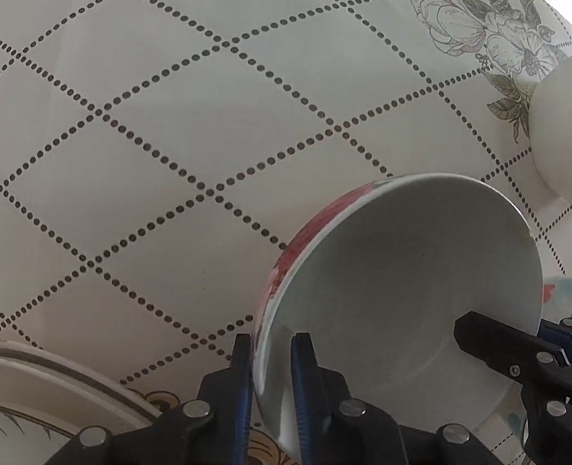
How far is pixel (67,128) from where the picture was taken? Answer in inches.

roughly 4.7 in

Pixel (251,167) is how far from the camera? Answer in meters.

roughly 0.139 m

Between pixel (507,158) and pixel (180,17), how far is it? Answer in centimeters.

roughly 18.8 cm

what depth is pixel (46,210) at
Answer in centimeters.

roughly 12.3 cm

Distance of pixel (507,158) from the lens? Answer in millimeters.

roughly 165 mm

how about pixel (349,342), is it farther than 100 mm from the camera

yes

